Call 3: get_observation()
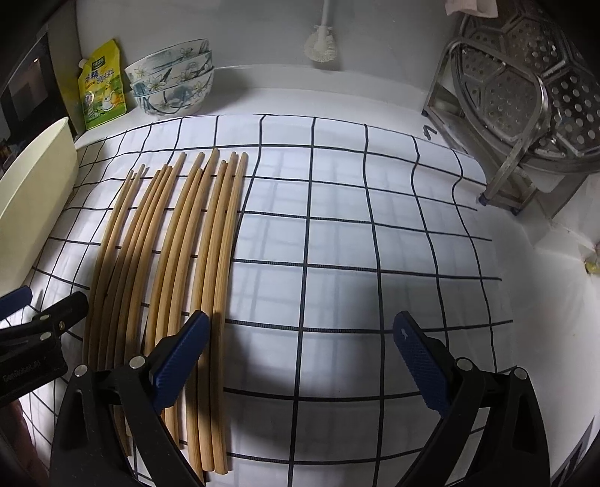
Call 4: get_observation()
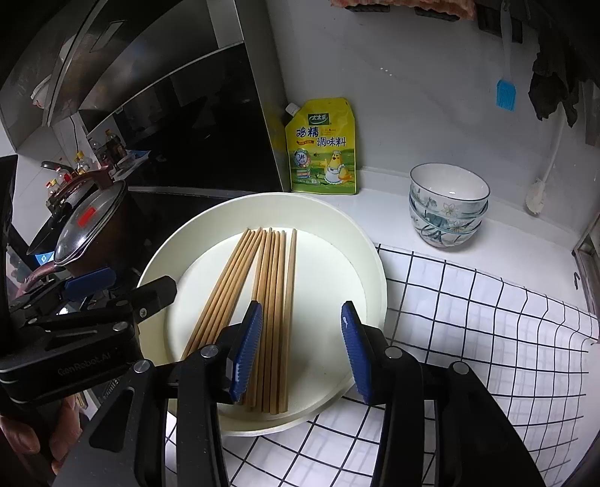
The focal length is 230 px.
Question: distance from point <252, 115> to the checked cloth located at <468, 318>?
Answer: 422 millimetres

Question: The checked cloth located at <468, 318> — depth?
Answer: 227 millimetres

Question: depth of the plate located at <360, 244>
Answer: 243 millimetres

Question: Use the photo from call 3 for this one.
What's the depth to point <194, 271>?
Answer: 135 millimetres

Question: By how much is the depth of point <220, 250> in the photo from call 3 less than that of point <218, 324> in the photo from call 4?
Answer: 108 millimetres

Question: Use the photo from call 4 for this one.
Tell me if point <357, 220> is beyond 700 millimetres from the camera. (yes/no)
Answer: no

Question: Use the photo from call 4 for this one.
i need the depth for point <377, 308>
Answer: 197 millimetres

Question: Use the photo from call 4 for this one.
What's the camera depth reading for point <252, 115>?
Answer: 305 millimetres

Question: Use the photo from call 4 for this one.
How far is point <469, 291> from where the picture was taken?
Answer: 240 millimetres

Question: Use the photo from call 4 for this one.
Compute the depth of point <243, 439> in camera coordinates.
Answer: 184 millimetres

